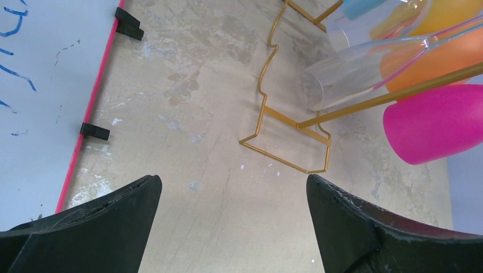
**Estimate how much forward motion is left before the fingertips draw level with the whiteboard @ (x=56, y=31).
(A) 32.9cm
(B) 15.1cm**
B

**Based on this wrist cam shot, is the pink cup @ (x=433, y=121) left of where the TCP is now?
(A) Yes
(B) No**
B

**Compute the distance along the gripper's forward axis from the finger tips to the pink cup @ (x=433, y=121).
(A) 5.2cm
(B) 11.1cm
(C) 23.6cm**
B

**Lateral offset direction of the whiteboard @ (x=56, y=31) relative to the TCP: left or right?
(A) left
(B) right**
A

